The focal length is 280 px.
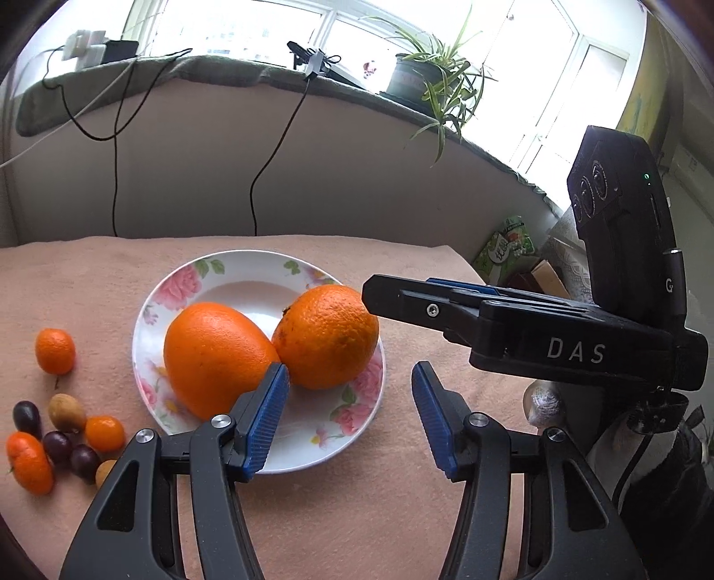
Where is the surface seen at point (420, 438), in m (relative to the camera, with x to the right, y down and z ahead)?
(0.054, 0.111, 0.189)

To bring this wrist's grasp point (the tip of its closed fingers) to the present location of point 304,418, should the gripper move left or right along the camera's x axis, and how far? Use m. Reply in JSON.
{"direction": "left", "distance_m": 0.030}

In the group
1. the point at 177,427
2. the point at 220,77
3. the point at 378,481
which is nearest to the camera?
the point at 177,427

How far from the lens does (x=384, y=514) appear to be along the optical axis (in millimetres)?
138

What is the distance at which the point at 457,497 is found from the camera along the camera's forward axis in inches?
6.18

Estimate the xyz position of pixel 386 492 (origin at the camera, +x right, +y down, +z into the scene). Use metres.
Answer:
(0.024, 0.133, 0.150)

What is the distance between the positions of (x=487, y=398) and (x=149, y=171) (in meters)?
0.516

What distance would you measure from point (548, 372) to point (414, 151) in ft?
1.619

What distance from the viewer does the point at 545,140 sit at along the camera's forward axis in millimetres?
1417

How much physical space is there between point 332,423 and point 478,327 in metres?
0.121

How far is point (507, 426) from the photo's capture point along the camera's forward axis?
8.77 inches

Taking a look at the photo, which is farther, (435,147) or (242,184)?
(435,147)

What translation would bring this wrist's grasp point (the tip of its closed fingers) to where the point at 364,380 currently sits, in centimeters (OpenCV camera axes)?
(1.0, 2.5, 5.7)

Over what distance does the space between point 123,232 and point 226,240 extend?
235mm

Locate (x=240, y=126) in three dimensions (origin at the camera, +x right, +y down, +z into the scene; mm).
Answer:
(-155, -238, 307)

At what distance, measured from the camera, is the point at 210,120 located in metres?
0.280

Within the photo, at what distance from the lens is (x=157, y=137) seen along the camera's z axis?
25.7 centimetres

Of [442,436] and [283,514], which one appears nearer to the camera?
[442,436]

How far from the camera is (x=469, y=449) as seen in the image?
2.62 inches

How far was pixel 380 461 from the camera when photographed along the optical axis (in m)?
0.167

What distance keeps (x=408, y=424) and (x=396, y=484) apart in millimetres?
53

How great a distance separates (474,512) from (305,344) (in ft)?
0.395

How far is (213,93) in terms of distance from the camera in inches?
10.02

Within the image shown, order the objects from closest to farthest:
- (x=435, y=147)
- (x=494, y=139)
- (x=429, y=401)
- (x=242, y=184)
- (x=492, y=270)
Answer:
(x=429, y=401), (x=242, y=184), (x=435, y=147), (x=492, y=270), (x=494, y=139)

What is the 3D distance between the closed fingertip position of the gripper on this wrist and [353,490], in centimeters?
9.3

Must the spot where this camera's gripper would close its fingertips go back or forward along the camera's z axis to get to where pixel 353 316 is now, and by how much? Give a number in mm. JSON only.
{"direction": "forward", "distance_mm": 27}

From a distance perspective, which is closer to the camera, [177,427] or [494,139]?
[177,427]
